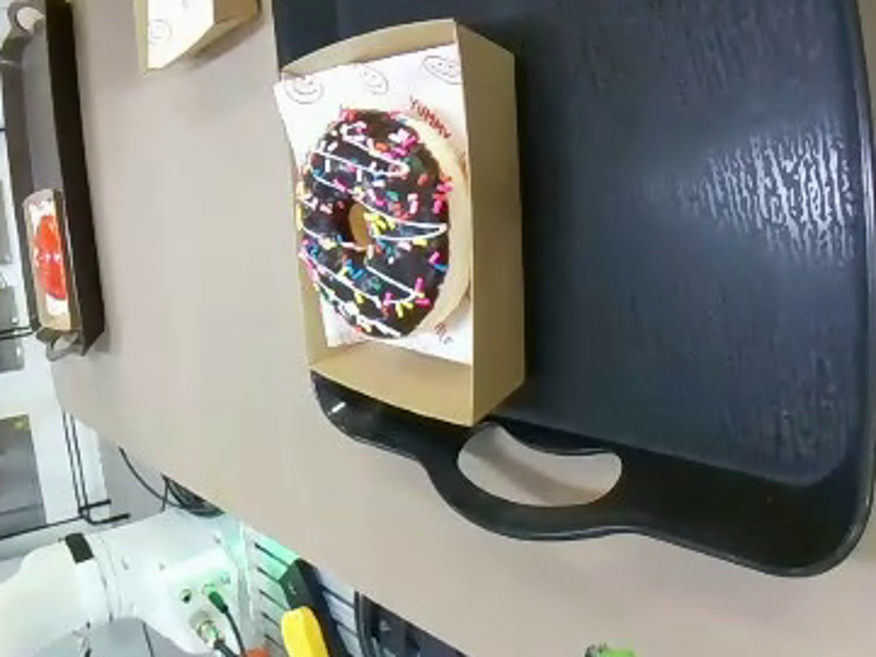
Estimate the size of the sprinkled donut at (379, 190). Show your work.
True size ≈ 9.1 cm
Edges: (382, 112), (382, 338)
Size in the image = 338 − 112 = 226 px
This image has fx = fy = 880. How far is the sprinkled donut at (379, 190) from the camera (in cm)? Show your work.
Distance from the camera = focal length × true size ÷ size in the image = 880 × 9.1 ÷ 226 = 35.4 cm
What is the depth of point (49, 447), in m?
4.205
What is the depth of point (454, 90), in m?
0.291
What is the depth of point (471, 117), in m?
0.289
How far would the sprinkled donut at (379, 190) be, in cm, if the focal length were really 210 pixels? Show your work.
Distance from the camera = focal length × true size ÷ size in the image = 210 × 9.1 ÷ 226 = 8.5 cm
